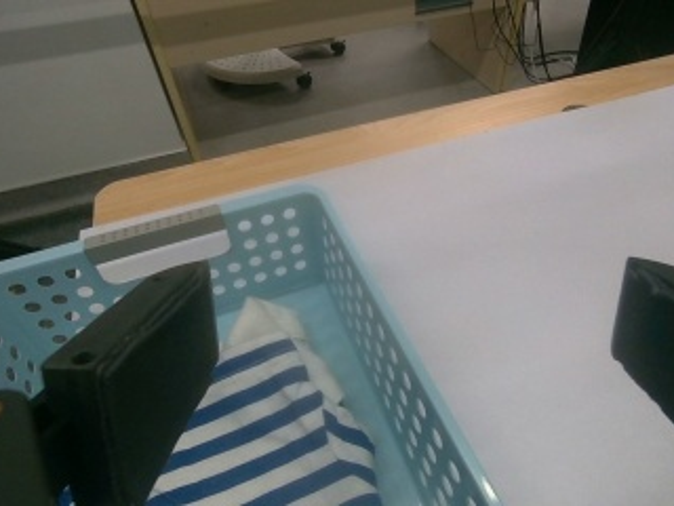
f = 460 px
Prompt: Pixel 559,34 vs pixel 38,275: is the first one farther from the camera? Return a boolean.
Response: True

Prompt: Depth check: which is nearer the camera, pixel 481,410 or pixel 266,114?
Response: Pixel 481,410

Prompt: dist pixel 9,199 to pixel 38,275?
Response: 1.36 m

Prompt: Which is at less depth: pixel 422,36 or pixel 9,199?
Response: Pixel 9,199

